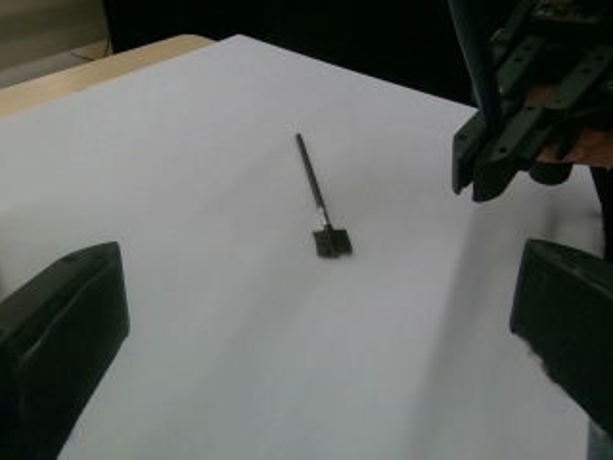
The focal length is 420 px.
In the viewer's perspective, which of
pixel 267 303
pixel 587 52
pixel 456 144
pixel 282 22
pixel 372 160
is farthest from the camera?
pixel 282 22

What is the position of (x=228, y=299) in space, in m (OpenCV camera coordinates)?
(-0.047, 0.042, 0.248)

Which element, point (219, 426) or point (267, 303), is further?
point (267, 303)

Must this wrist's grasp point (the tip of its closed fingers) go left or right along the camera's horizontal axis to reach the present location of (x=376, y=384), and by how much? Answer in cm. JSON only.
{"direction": "right", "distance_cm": 3.4}

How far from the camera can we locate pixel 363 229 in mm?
317

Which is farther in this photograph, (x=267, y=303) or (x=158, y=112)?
(x=158, y=112)

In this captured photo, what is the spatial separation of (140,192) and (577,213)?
367mm

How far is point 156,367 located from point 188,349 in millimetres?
19

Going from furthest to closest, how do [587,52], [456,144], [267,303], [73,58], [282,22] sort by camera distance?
[73,58], [282,22], [267,303], [587,52], [456,144]

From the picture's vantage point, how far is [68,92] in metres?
0.450

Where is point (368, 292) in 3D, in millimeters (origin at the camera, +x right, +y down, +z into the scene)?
(40, 40, 270)

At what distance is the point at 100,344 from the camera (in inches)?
2.99

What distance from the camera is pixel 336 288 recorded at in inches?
10.58

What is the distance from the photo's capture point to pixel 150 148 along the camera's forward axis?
35.8 centimetres

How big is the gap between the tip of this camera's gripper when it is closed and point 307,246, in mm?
181

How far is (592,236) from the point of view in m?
0.352

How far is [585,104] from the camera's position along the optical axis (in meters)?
0.184

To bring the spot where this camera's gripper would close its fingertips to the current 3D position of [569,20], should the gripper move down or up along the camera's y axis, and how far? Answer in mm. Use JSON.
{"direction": "up", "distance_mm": 105}

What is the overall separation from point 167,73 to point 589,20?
1.361ft

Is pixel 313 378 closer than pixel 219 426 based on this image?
No

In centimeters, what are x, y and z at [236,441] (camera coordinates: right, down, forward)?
(-3.2, 9.8, 18.9)

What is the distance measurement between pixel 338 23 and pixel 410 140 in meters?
0.756

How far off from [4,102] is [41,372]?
486 millimetres

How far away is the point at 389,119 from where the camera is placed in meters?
0.460

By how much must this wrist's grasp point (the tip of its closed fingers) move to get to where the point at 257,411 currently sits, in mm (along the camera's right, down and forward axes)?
(-27, 82, 88)

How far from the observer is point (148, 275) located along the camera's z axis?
0.253m

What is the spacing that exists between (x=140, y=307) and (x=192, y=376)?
0.055m
